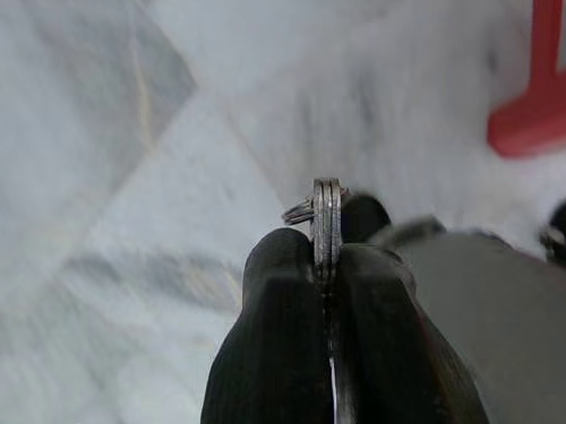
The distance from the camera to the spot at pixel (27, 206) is 663 millimetres.
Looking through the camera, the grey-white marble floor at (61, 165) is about 655 millimetres away.
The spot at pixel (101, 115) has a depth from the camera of 642 millimetres.
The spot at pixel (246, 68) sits 617 millimetres from the camera.
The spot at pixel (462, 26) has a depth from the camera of 583 millimetres.
